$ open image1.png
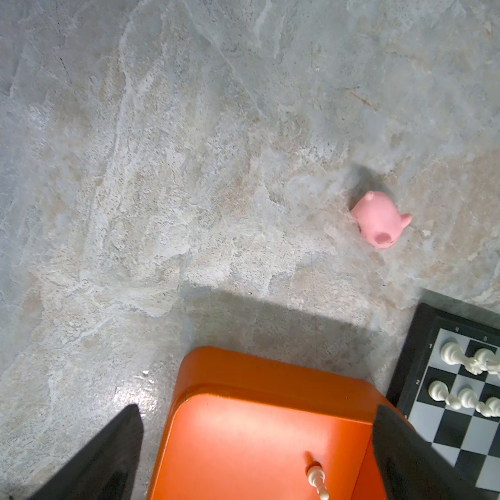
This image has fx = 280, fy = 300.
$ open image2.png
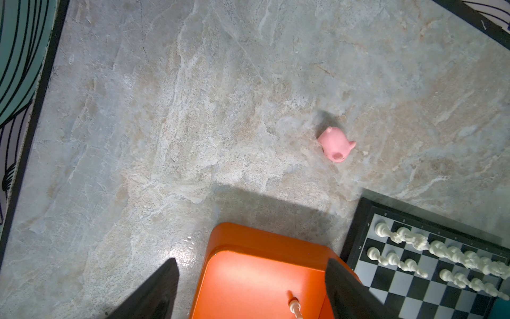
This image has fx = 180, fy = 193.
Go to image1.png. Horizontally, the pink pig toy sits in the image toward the right.
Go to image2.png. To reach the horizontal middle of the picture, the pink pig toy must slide left.
